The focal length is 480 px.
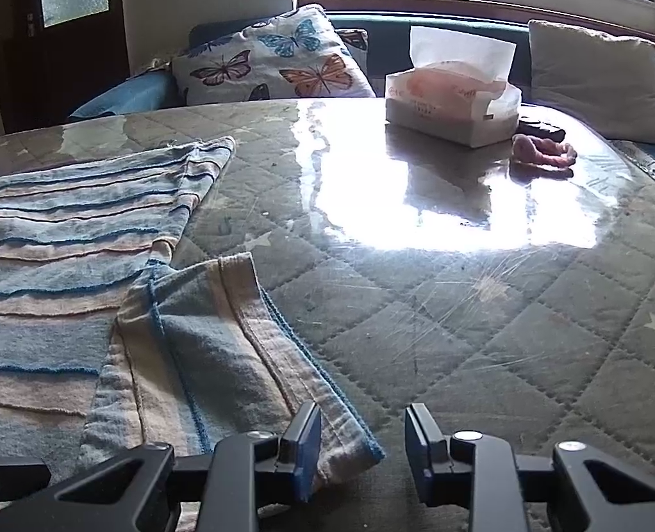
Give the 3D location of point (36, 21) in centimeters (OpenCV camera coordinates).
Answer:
(-162.2, -137.0, 201.3)

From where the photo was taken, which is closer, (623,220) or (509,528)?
(509,528)

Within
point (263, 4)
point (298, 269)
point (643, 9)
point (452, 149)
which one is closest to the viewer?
point (298, 269)

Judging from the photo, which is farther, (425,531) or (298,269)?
(298,269)

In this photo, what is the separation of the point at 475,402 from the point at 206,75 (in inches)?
62.62

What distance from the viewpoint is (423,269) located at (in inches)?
10.45

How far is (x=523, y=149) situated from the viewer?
0.404m

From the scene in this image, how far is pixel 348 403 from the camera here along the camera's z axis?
0.572ft

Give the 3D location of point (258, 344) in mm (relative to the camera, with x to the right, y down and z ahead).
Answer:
(-30, 34, 205)

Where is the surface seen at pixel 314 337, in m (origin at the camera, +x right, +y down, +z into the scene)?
(-0.006, 0.033, 0.222)

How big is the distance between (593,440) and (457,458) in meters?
0.107

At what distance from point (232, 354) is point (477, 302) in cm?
12.7

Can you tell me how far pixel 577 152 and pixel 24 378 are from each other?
508 millimetres

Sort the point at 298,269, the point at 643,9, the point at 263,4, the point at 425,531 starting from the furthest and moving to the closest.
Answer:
the point at 643,9 → the point at 263,4 → the point at 298,269 → the point at 425,531

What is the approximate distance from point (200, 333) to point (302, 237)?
0.383 feet

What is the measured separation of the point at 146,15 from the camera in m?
1.814

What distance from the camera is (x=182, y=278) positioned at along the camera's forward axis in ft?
0.748

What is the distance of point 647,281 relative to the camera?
25.0 cm

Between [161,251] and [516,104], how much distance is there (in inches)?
14.89

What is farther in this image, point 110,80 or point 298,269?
point 110,80

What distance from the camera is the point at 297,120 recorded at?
52.9 centimetres

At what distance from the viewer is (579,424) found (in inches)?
6.62

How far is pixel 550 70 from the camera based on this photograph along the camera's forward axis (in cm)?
161.5
